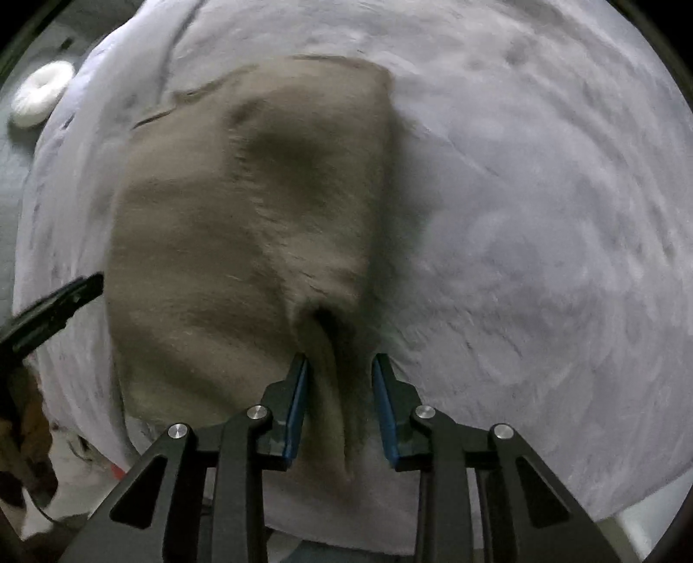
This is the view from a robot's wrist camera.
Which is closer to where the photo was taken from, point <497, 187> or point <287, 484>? point <497, 187>
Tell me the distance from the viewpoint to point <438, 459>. 5.6cm
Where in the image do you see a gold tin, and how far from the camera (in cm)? not in this picture
